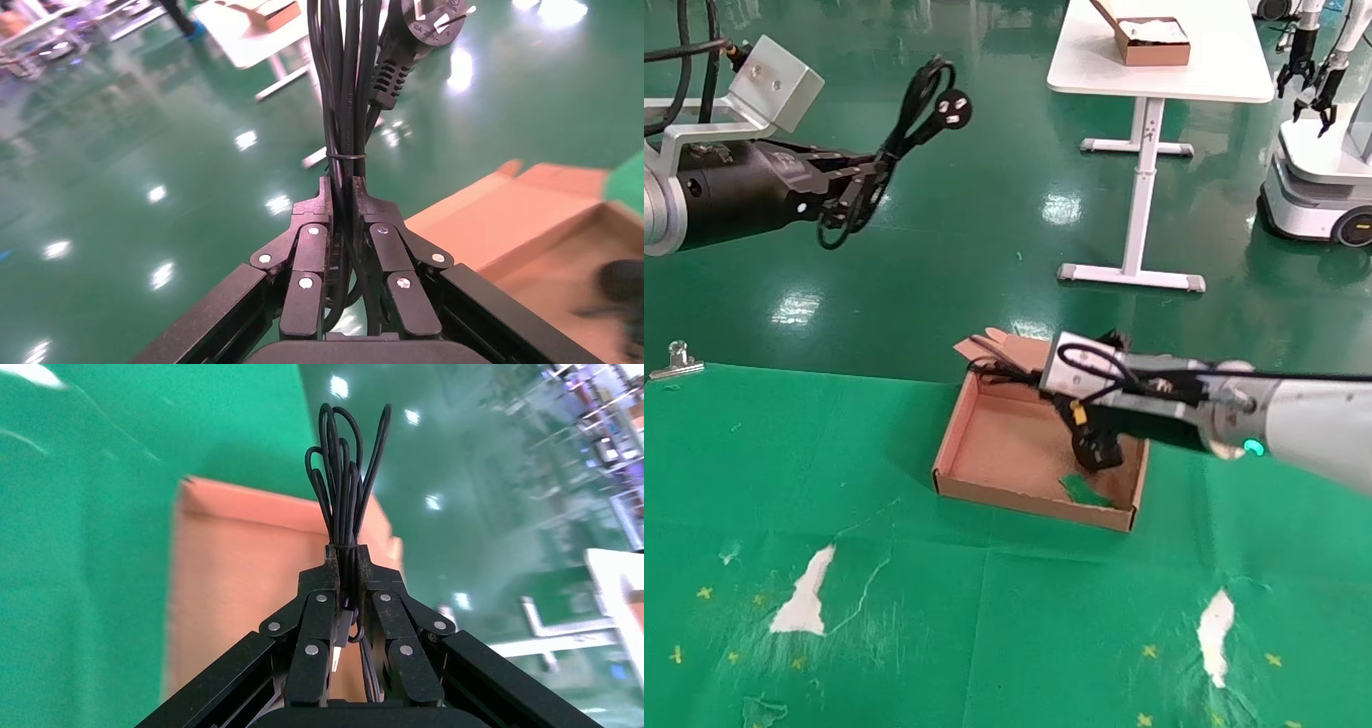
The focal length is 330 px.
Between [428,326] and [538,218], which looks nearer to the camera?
[428,326]

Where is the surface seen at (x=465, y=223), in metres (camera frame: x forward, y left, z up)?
(0.493, -0.214, -0.056)

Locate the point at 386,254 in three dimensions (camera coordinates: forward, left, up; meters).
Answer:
(0.107, -0.020, -0.022)

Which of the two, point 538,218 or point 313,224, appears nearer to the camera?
point 313,224

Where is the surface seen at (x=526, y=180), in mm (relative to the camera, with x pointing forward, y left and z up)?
(520, -321, 8)

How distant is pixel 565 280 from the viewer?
40.1 cm

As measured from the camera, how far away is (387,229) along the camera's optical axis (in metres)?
0.12

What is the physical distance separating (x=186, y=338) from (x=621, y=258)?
0.51 m

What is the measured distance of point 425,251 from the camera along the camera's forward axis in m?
0.11

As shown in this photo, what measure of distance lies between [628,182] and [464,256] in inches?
10.04

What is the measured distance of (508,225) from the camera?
44.1cm

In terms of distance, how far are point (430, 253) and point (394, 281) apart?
0.071 ft

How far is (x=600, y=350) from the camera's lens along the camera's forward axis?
350mm

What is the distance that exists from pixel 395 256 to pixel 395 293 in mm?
17

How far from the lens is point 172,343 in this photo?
0.251 feet

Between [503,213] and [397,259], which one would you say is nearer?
[397,259]

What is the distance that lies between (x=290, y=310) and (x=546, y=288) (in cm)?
43.6

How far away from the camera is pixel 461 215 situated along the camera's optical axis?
0.52m

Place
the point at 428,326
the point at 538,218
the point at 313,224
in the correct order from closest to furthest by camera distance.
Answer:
the point at 428,326 < the point at 313,224 < the point at 538,218

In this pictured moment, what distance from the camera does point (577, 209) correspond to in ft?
1.34

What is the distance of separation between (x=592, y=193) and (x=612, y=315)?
15.0 centimetres

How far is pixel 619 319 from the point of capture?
14.18 inches

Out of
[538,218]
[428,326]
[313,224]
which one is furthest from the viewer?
[538,218]
